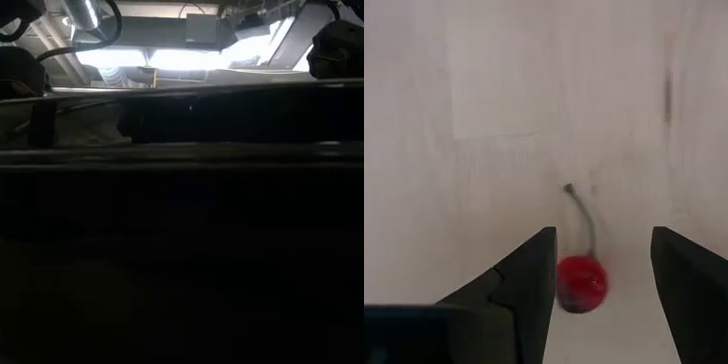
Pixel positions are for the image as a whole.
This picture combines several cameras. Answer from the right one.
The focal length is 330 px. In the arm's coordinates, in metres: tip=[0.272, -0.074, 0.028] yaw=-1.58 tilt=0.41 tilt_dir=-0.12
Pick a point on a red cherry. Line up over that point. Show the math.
Red cherry: pixel (580, 283)
Where the gripper would land: (585, 232)
Gap right in the picture ≈ -0.004 m
Gap up in the picture ≈ -0.018 m
Picture right, in the arm's axes = (cos(yaw), sin(yaw)) = (cos(-1.58), sin(-1.58)) = (-0.009, -1.000)
Picture up, in the arm's axes = (-sin(yaw), cos(yaw)) = (1.000, -0.009)
Move = gap right × picture right + gap up × picture up = -0.004 × (-0.009, -1.000) + (-0.018) × (1.000, -0.009) = (-0.018, 0.004) m
Target = tip + move = (0.272, -0.074) + (-0.018, 0.004) = (0.254, -0.070) m
Distance to move = √((-0.018)² + 0.004²) = 0.018 m
Lined up before moving (within 0.02 m)? 0.018 < 0.02, so yes
